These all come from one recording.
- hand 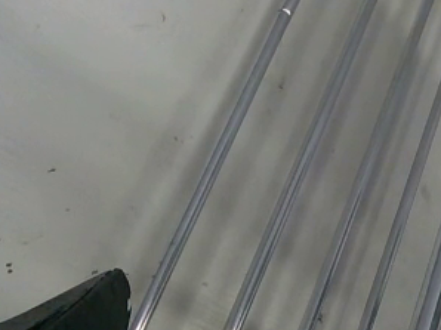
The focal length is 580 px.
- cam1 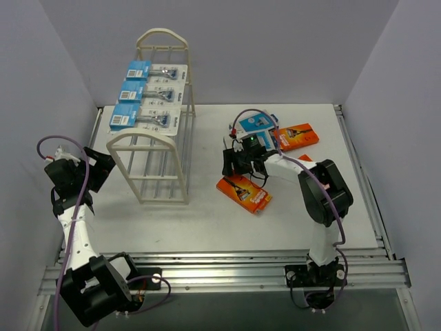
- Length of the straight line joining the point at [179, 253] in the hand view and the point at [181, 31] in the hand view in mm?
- Around 131 mm.
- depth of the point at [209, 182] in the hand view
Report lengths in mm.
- Around 360 mm.
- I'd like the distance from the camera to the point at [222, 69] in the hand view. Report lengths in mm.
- Around 376 mm.
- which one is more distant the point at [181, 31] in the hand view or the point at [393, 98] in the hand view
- The point at [393, 98] in the hand view.
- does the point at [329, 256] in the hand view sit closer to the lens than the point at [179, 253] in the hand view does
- No.
